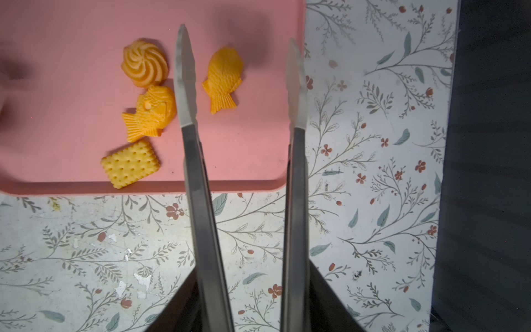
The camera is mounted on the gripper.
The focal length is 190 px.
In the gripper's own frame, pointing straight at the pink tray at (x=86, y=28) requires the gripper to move up.
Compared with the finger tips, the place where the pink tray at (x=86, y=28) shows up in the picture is higher.
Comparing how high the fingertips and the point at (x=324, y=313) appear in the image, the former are higher.
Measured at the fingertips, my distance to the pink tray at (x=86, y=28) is 9.7 inches.
